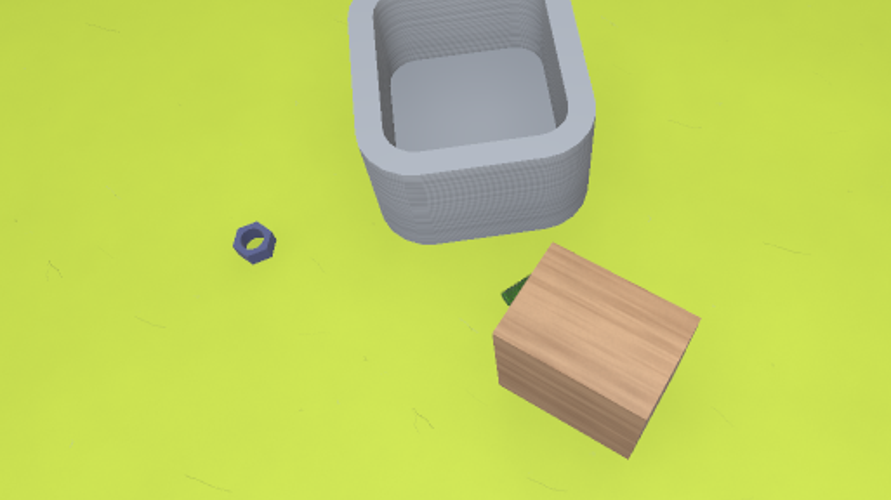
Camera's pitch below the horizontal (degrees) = 61 deg
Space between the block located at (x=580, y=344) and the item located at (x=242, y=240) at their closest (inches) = 3.9 in
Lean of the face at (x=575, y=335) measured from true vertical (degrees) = 90 deg
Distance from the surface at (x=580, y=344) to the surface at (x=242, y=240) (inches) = 5.5 in
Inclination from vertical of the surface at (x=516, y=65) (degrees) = 90 deg
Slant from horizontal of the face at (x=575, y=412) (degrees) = 90 deg
